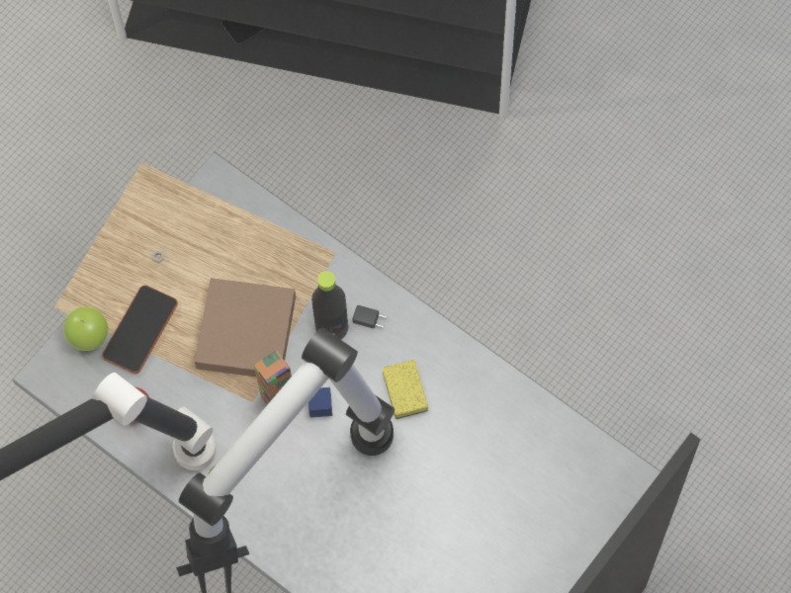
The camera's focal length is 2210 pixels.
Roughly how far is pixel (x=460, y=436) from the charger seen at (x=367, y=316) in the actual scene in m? 0.3
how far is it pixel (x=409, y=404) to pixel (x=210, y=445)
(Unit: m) 0.4
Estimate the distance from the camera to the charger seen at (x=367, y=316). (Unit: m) 4.0
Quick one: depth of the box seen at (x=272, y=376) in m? 3.8
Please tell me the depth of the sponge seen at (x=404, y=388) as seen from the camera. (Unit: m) 3.9
